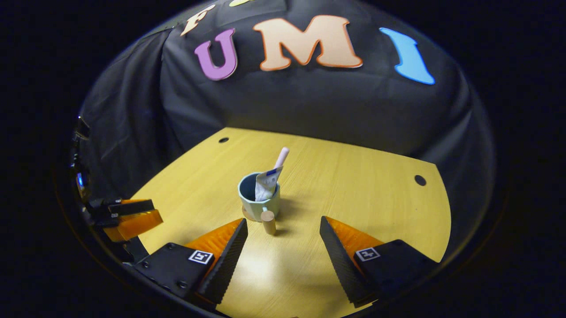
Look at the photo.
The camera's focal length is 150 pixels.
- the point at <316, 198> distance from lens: 31.2 cm
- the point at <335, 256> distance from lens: 8.0 cm
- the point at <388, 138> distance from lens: 41.7 cm
